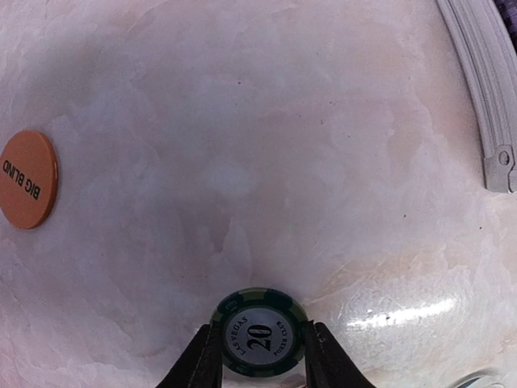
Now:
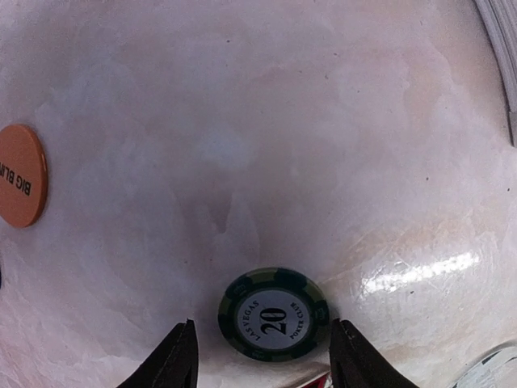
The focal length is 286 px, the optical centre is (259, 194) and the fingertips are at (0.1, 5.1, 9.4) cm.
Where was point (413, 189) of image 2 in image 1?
[391, 224]
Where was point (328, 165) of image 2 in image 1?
[317, 199]
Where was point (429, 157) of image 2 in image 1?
[407, 196]
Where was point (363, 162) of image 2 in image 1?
[348, 199]
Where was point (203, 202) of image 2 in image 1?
[204, 223]
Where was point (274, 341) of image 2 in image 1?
[258, 357]
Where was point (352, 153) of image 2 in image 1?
[339, 190]
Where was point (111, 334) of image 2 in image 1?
[101, 341]
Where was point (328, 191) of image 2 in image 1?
[316, 222]
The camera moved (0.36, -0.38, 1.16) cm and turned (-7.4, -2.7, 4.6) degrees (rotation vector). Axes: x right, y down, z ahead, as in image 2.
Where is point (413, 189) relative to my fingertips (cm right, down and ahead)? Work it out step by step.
Match in image 1: (391, 224)
Lens distortion: too large to triangulate
Estimated depth ~ 8.6 cm
Right of the camera ~ 5.1 cm
Down from the camera ~ -0.2 cm
From the fingertips = (right, down, depth) - fingertips = (5.1, -0.2, 8.6) - (0.1, 5.1, 9.4) = (5.0, -5.3, -0.8) cm
Would the fingertips close on that exact spot? no
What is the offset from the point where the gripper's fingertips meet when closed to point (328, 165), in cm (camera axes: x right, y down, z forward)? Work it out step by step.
Match in image 1: (317, 199)
Lens distortion: small
Without the rotation = (317, 199) rotated by (7.4, 2.7, -4.6) degrees = (330, 156)
Parallax in y = 156 - 165 = -9 px, too small to triangulate
Estimated depth ~ 8.8 cm
Right of the camera = (x - centre x) * depth / focal length = (328 - 259) * 8.8 / 286 = 2.1 cm
Down from the camera = (y - centre y) * depth / focal length = (165 - 194) * 8.8 / 286 = -0.9 cm
From the fingertips = (right, down, depth) - fingertips = (2.1, -0.9, 8.8) - (0.1, 5.1, 9.4) = (2.0, -6.0, -0.6) cm
Would the fingertips close on that exact spot? no
